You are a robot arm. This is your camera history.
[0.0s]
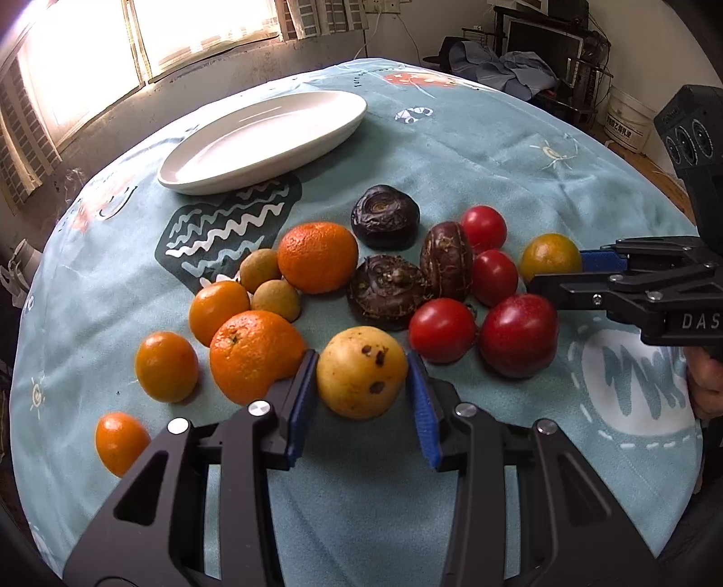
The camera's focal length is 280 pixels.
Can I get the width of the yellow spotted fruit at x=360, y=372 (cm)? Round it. 3 centimeters
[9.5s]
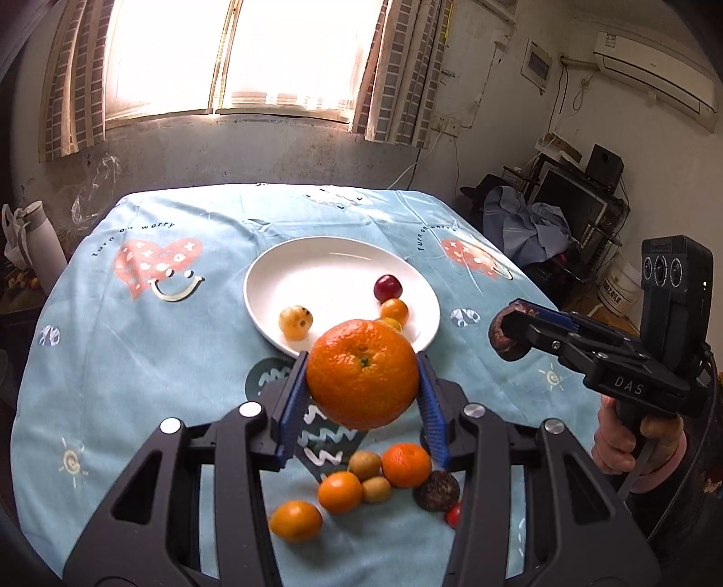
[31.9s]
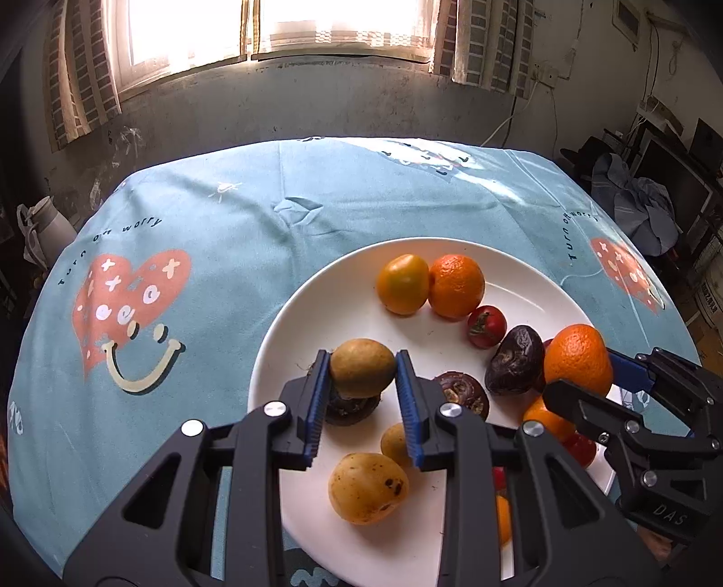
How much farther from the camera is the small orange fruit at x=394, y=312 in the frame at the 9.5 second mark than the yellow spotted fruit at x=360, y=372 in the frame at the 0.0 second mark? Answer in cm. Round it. 24 centimeters
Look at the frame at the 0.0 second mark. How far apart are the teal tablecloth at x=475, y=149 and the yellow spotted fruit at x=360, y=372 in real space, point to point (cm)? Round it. 24 centimeters
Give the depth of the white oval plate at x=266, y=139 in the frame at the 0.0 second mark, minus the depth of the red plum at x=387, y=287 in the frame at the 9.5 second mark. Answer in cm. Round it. -8 centimeters
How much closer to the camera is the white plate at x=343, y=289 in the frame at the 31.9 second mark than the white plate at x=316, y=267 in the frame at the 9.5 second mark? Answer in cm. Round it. 23 centimeters
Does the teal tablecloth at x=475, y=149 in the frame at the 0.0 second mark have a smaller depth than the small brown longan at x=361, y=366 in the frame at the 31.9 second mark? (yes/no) no
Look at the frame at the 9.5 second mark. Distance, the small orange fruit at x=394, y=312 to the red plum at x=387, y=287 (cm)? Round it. 5 centimeters
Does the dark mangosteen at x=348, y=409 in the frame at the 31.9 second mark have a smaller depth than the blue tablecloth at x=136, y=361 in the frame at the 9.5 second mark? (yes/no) yes
